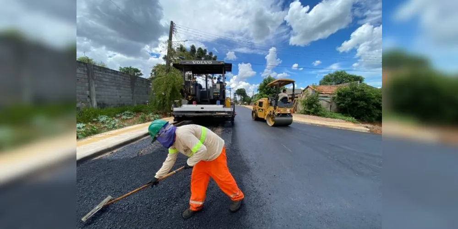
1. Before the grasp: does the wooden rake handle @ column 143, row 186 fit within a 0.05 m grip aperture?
Yes
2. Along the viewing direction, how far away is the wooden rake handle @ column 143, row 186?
Roughly 2.17 m
